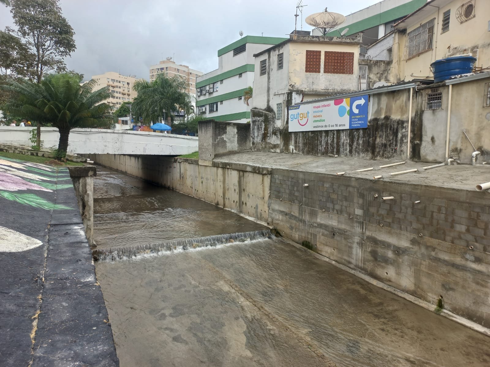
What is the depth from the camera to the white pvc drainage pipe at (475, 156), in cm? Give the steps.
Edge pixels: (477, 150), (472, 164)
True size parallel to the image plane ~ 40.0 cm
Apparent size = sqrt((477 - 472)**2 + (164 - 150)**2) = 15 px
Focal length ~ 340 px
Depth = focal length * true size / apparent size = 340 * 40.0 / 15 = 906.7 cm
